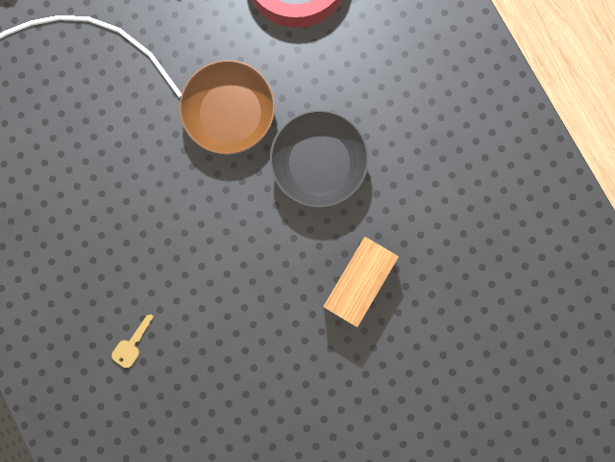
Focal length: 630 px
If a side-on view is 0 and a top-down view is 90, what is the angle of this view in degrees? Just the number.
85
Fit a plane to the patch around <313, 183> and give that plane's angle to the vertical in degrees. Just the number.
90
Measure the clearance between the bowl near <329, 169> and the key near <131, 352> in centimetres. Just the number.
17
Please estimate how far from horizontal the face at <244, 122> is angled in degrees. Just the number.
0
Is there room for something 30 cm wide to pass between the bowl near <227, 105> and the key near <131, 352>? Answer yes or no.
no
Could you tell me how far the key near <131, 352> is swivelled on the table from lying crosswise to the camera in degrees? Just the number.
56
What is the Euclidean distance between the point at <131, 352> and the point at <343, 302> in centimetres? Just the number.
21
